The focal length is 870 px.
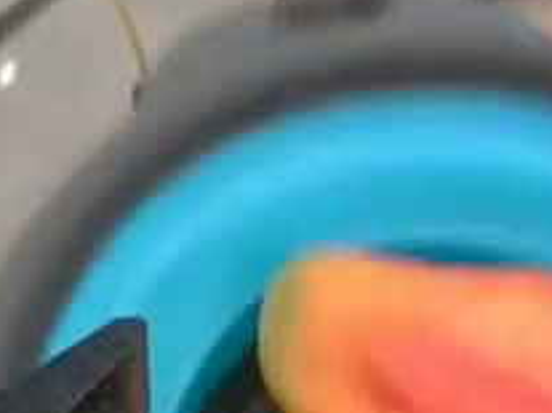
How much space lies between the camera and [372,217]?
0.219m

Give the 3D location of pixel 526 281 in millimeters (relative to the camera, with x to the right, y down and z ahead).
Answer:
(57, 17, 196)

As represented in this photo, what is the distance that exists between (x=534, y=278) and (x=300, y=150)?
2.46 inches

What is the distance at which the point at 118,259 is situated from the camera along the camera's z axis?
187 mm

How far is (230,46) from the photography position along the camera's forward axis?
20.7cm

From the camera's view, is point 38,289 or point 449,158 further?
point 449,158

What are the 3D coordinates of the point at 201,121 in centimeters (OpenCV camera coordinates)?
(-1.7, -1.9, 19.5)

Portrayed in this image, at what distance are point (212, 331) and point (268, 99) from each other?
0.186 ft

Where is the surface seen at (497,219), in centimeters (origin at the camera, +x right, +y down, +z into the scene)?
(5.7, 0.3, 22.0)

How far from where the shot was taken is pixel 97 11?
6.200 feet

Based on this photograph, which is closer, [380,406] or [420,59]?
[380,406]

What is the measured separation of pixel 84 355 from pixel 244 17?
5.49 inches

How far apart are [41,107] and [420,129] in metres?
1.594

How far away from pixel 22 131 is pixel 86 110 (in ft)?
0.422

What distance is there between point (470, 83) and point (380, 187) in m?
0.034

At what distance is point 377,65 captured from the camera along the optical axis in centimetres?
20.7

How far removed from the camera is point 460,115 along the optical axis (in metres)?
0.213

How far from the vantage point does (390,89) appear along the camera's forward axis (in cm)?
20.9

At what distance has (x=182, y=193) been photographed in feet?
0.643

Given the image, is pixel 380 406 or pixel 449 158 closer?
pixel 380 406

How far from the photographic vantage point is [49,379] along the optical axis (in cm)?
8.7
